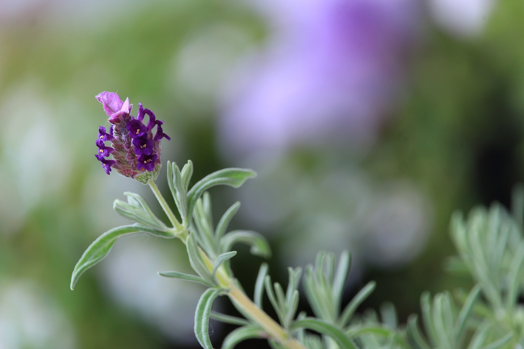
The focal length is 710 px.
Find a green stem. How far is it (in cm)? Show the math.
Pixel: (166, 206)
Opposite edges: (149, 179), (181, 231)
Apparent size = sqrt((181 - 149)^2 + (231 - 179)^2) = 61 px
True size: about 1.8 cm
Distance = focal length * true size / apparent size = 710 * 1.8 / 61 = 21.0 cm
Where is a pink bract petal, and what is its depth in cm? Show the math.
Pixel: (114, 105)
Opposite edges: (98, 93), (127, 113)
Apparent size = sqrt((127 - 98)^2 + (113 - 93)^2) = 35 px
True size: about 1.0 cm
Distance = focal length * true size / apparent size = 710 * 1.0 / 35 = 20.3 cm
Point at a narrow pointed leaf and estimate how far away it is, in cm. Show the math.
Pixel: (99, 250)
Opposite edges: (71, 278), (134, 225)
Apparent size = sqrt((134 - 71)^2 + (278 - 225)^2) = 82 px
True size: about 2.5 cm
Distance = focal length * true size / apparent size = 710 * 2.5 / 82 = 21.6 cm
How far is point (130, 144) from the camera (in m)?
0.208
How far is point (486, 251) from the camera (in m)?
0.321
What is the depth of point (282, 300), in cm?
25.4
